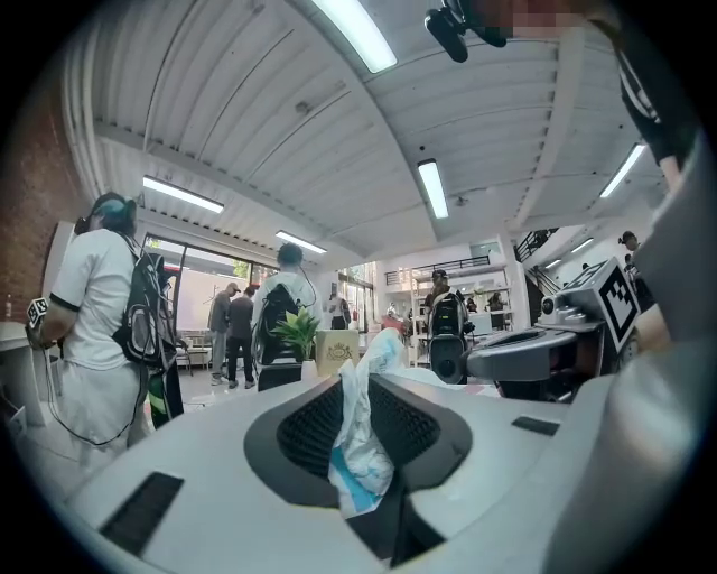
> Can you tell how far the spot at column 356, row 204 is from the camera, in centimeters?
271.4 cm from the camera.
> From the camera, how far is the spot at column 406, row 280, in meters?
I'd estimate 4.249 m.
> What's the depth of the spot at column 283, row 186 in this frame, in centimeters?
That's 219.1 cm.
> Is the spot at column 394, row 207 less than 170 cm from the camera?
no
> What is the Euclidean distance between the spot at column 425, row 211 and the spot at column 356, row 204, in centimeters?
Around 120.4 cm, point to point.
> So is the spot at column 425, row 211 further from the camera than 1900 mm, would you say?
yes
